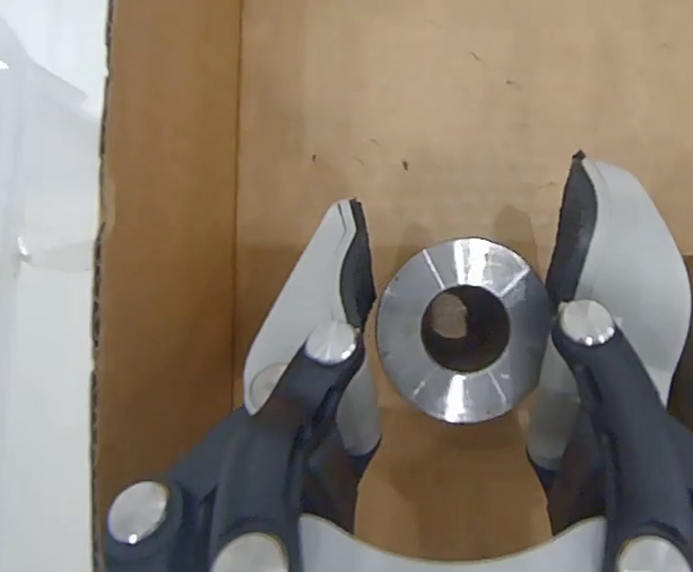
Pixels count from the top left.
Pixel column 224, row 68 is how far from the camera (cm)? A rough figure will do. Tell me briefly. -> Somewhere near 15 centimeters.
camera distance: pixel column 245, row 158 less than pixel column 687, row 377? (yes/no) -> No.
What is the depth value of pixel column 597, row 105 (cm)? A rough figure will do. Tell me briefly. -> 15 centimeters.
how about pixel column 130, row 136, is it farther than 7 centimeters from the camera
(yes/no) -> Yes.
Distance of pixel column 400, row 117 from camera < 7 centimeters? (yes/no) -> No.
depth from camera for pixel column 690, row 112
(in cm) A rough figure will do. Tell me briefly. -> Maybe 14 centimeters.
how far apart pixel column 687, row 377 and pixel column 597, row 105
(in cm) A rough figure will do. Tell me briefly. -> About 10 centimeters, straight-line.
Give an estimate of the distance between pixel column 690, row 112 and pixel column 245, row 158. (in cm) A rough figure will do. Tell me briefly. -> About 14 centimeters, straight-line.
